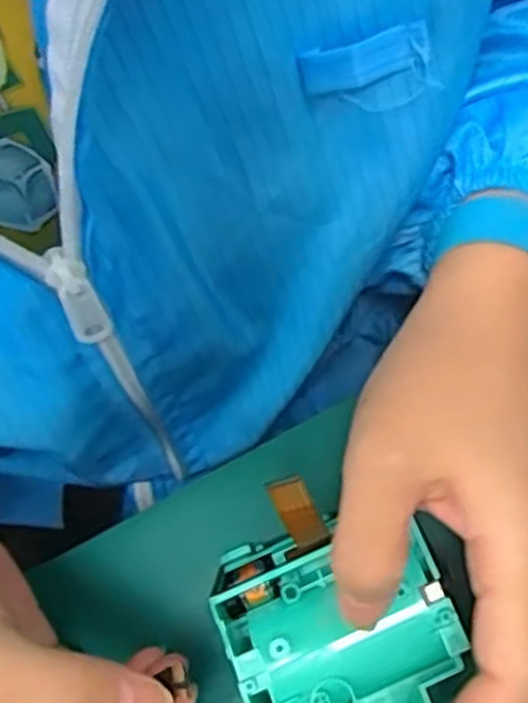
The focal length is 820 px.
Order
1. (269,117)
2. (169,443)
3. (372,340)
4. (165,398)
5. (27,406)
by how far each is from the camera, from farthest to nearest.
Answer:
1. (372,340)
2. (169,443)
3. (165,398)
4. (27,406)
5. (269,117)

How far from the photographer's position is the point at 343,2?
0.23 meters

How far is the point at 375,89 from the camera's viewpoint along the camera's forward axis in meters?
0.24

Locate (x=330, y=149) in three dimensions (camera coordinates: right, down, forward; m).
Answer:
(0.022, -0.064, 0.259)

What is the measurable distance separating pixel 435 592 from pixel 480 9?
0.18 m

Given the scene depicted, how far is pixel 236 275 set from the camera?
0.28 meters

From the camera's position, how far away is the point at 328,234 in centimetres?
28.1

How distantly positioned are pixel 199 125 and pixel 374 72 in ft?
0.18

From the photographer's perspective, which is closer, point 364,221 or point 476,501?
point 476,501

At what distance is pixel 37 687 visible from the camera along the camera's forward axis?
9.57 inches

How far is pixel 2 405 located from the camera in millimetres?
272

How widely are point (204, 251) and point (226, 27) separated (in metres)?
0.07

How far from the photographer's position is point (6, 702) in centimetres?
24.2

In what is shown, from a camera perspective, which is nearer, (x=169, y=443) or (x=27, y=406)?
(x=27, y=406)

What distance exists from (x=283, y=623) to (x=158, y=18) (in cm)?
18.9

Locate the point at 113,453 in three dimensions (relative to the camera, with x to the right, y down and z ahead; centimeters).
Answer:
(-5.6, 3.9, 32.4)

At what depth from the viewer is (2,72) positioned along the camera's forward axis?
0.23m

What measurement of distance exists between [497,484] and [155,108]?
142mm

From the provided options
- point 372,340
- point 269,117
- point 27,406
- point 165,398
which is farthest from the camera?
point 372,340

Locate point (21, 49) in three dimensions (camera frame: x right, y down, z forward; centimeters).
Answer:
(-6.2, -8.0, 22.6)

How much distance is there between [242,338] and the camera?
0.30 meters

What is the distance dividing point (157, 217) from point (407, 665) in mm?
162
